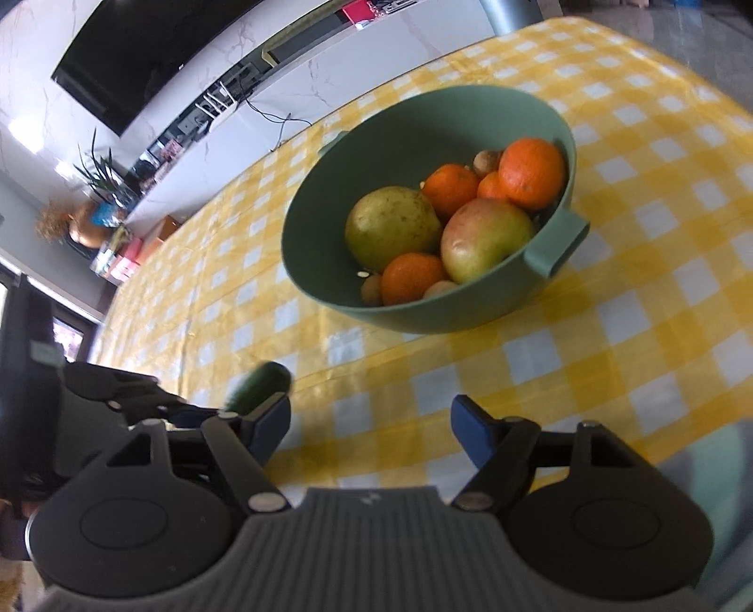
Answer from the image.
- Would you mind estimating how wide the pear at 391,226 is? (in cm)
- 6.8 cm or so.
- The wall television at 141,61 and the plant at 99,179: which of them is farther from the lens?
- The plant is the more distant one.
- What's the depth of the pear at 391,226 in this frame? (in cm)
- Around 22.7 cm.
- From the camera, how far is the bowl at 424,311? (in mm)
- About 165 mm.
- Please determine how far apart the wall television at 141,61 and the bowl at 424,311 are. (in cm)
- Estimated: 206.4 cm.
